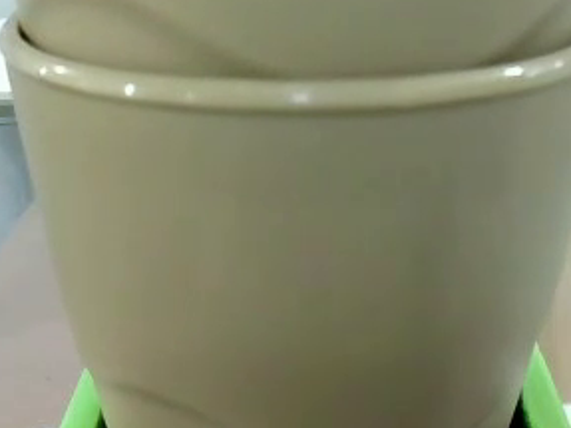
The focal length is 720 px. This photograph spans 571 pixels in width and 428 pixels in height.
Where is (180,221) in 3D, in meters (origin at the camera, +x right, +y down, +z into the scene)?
(-0.010, 0.001, 0.071)

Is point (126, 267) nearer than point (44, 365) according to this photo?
Yes

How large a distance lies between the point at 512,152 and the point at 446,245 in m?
0.012

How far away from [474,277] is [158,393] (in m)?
0.041

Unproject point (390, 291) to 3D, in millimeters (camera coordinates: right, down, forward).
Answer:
(11, 8, 74)

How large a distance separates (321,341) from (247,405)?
13 millimetres

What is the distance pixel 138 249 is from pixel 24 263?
1.830 feet

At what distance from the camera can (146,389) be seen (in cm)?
8.8

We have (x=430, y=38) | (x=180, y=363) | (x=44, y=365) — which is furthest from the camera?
(x=44, y=365)

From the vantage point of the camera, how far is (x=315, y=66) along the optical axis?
0.062 meters

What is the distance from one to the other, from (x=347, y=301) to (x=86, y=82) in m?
0.034

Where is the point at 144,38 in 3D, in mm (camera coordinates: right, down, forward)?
(-13, -16, 64)

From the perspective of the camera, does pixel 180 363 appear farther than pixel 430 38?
Yes

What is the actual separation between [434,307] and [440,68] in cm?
2.7

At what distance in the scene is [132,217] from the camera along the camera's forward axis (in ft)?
0.237

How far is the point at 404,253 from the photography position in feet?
0.236

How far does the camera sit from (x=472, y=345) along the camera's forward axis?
0.084m

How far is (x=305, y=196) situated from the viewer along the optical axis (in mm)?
67

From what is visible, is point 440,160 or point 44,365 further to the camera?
point 44,365

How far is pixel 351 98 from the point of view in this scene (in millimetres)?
62

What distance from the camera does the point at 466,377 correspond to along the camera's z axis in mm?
87

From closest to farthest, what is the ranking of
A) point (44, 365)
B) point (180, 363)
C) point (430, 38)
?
point (430, 38), point (180, 363), point (44, 365)

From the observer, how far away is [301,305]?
0.244 ft
